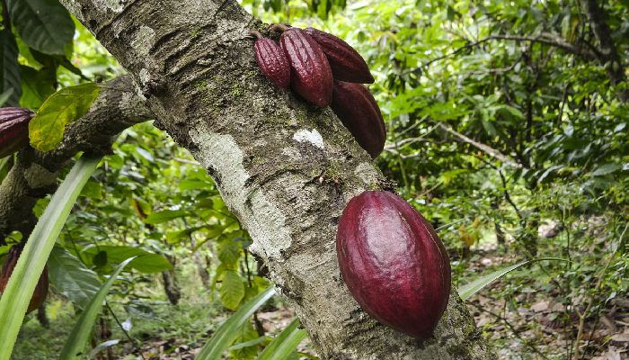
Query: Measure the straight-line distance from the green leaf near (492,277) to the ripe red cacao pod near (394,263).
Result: 28.3 cm.
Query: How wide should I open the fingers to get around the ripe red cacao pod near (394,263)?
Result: 11.3 cm.
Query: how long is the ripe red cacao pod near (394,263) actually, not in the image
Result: 17.5 cm.
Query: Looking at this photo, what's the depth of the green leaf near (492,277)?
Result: 109.2 cm.
